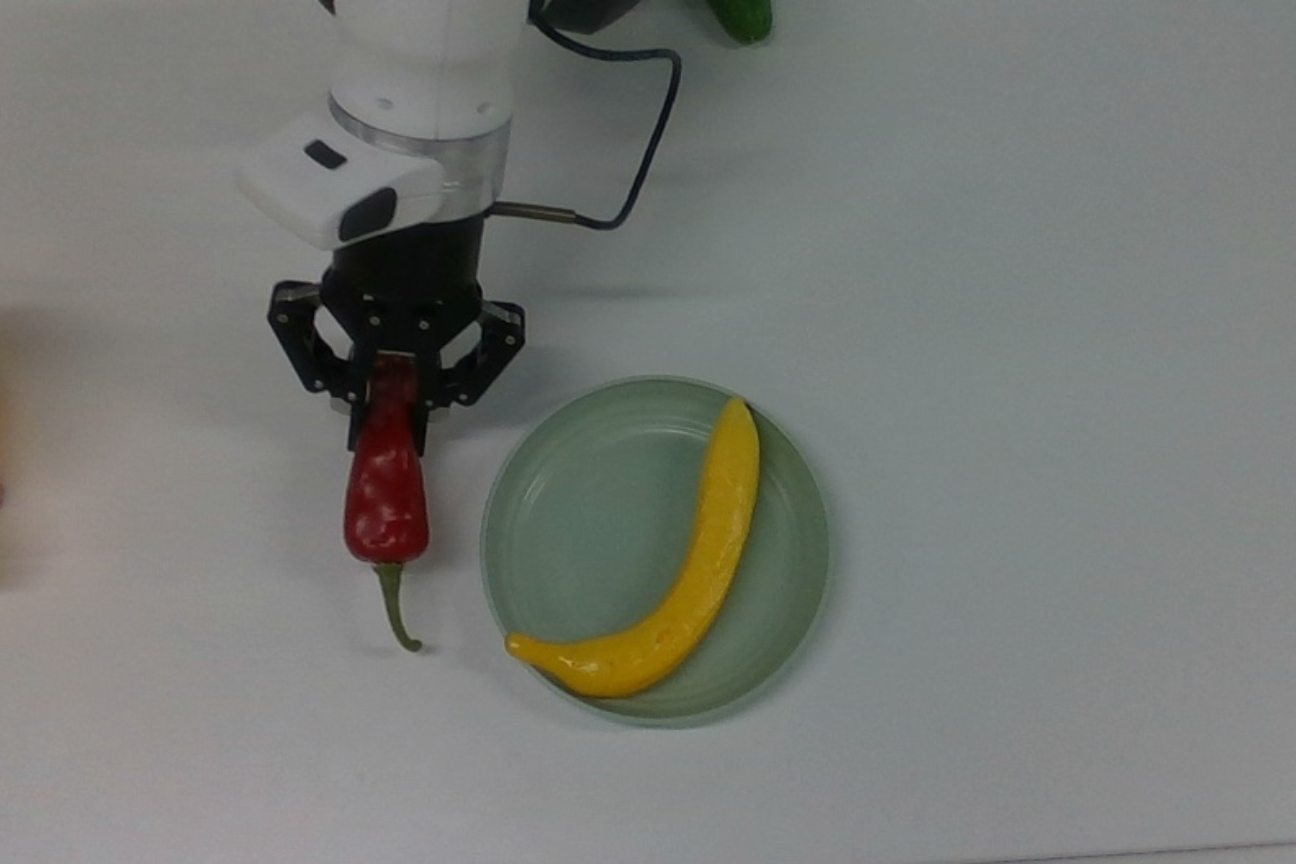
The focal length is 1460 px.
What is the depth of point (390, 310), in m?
0.765
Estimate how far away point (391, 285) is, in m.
0.725
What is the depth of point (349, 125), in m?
0.679
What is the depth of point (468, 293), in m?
0.766
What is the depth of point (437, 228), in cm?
71.5
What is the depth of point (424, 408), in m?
0.806
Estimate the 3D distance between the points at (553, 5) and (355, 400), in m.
0.241
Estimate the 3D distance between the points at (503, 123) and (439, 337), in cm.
14.3
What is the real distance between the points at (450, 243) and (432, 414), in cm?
13.7
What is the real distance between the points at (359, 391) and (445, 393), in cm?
4.7
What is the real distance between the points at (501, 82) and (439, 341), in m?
0.167
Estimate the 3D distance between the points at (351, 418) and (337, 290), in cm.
8.8
